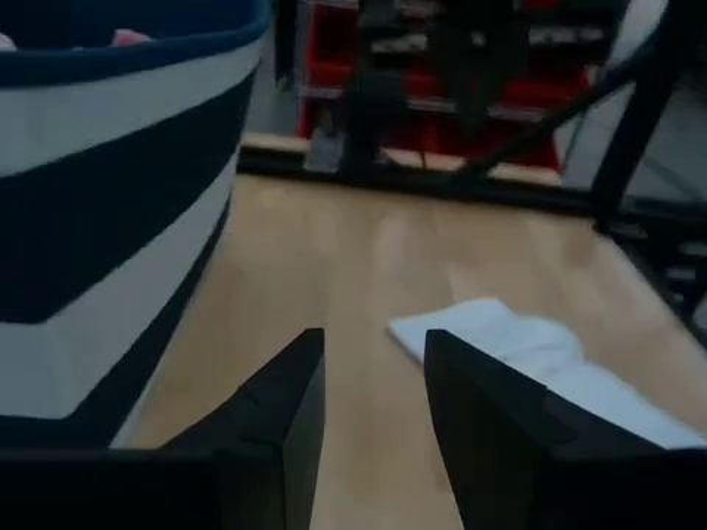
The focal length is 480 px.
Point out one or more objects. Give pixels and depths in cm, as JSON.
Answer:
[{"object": "bin wall", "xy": [37, 221], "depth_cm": 15.7}]

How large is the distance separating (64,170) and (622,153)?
717mm

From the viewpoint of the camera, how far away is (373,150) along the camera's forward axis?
0.698m

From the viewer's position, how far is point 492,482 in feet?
0.241

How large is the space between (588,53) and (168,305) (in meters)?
0.360

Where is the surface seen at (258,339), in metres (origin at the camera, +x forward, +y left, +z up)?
(0.406, 0.082, -0.064)

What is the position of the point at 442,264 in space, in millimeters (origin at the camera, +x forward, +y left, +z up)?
(553, -102, 1)

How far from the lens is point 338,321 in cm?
44.0

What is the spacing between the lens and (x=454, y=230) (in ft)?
2.047

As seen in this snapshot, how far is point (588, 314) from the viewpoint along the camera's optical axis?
0.507 m

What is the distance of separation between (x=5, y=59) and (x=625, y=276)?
0.630 meters

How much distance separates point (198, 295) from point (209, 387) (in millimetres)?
120

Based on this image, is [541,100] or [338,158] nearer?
[338,158]

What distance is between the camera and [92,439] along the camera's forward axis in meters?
0.252

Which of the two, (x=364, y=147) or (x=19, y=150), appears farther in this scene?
(x=364, y=147)

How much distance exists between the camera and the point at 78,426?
23.2 cm

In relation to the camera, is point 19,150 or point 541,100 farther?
point 541,100

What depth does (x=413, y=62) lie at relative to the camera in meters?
0.414
